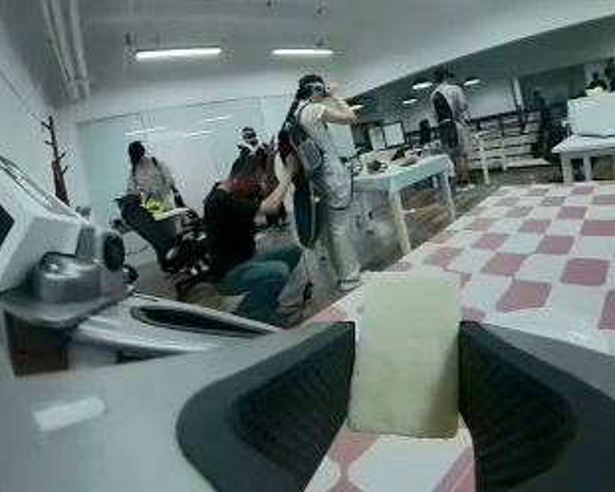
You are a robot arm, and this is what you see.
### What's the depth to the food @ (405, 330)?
10.1cm or so.

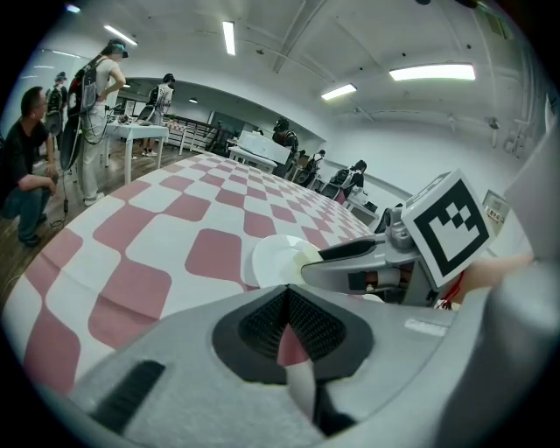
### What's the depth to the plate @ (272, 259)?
18.3cm or so.

